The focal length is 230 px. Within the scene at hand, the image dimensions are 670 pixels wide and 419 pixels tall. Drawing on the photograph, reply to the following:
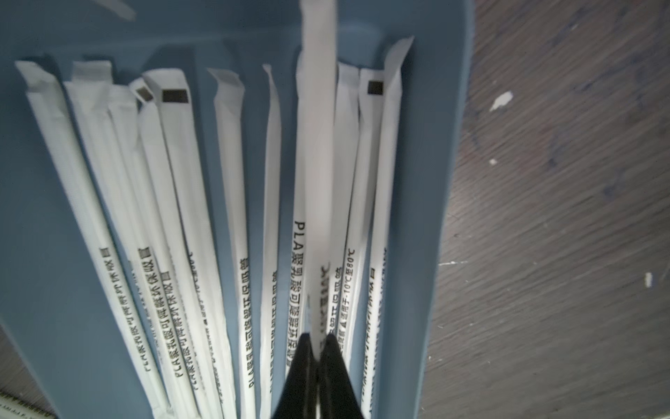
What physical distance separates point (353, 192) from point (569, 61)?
0.09 m

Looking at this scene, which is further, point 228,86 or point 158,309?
point 158,309

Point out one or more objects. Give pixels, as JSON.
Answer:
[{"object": "mid-counter storage box", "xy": [426, 145]}]

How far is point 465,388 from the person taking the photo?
0.490 ft

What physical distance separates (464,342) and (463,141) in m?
0.11

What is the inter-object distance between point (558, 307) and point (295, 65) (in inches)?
6.73

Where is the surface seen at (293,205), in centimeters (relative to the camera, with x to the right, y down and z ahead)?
(-1.5, -0.2, 10.8)

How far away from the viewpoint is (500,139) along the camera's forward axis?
9.9cm

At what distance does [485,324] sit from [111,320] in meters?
0.21

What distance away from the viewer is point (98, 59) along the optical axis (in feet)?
0.30

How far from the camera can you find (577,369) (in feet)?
0.45

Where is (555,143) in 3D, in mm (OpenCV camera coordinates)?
(96, -26, 97)

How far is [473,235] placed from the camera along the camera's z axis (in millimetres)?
114

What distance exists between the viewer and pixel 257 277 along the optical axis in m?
0.12

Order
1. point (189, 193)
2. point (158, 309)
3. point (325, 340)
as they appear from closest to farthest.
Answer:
point (325, 340), point (189, 193), point (158, 309)

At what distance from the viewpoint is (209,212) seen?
10.9 cm

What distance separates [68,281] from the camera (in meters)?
0.11

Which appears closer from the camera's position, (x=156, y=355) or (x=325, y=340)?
(x=325, y=340)
